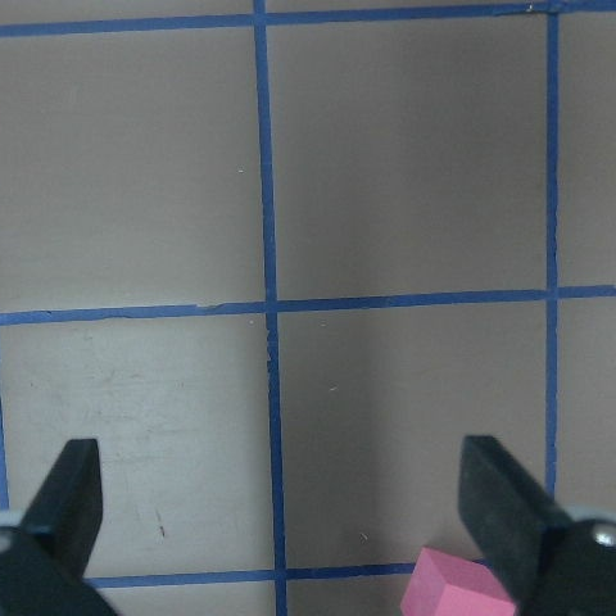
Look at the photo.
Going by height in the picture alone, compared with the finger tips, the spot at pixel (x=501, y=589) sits lower.
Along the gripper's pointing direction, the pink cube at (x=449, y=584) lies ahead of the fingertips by 26.8 cm.
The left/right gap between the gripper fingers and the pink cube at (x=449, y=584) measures 14.9 cm right.
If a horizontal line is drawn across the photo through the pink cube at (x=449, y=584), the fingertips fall above it.
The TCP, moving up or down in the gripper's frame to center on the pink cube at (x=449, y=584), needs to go 23.7 cm down.
